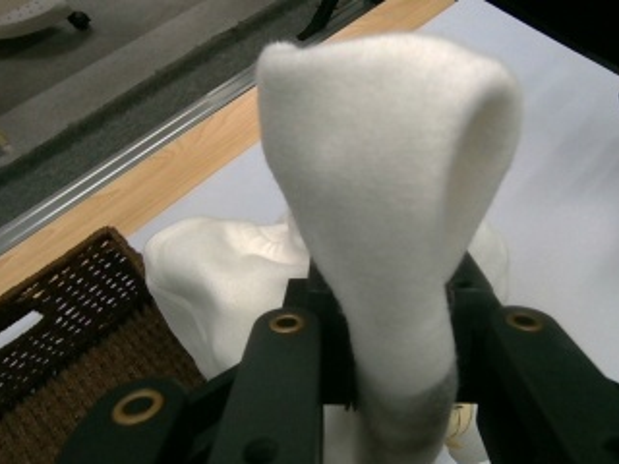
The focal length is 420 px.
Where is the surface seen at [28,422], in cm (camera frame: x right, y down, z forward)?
(-24.8, 16.9, 38.5)

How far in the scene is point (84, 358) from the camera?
40.8cm

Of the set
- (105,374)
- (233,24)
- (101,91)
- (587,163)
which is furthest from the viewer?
(233,24)

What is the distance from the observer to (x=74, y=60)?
1509 millimetres

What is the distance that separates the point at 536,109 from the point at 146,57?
1.377 meters

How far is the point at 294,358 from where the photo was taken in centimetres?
6.7

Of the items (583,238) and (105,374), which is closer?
(105,374)

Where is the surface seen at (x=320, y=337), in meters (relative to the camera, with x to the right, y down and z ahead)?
(0.002, 0.018, 0.073)

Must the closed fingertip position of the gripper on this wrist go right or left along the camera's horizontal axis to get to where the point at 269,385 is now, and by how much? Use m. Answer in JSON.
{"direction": "left", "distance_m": 0.024}

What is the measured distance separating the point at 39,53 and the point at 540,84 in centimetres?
167.0

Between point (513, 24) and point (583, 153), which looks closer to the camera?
point (583, 153)

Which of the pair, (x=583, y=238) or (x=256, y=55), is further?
(x=256, y=55)

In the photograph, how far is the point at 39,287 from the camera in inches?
13.15

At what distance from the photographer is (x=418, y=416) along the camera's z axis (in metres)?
0.076

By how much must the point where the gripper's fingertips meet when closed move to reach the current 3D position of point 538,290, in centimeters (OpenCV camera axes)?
(21.4, 5.3, 29.6)

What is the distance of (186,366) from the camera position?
39.6 cm

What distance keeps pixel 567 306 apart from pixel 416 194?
1.389ft

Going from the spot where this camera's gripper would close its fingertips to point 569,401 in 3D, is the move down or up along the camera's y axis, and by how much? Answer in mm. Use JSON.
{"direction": "down", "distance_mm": 16}

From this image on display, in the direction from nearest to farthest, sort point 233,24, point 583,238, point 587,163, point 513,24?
point 583,238 → point 587,163 → point 513,24 → point 233,24

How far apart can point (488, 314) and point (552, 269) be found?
404 mm

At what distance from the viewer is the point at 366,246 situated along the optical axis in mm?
65

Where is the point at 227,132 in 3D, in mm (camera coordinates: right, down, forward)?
(-106, -130, 555)

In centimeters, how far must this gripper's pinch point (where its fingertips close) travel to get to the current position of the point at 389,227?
5.0

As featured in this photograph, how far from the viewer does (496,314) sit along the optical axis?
7.6 centimetres

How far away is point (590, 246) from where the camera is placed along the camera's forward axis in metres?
0.425

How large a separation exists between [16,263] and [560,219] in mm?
608

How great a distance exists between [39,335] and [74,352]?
0.051 m
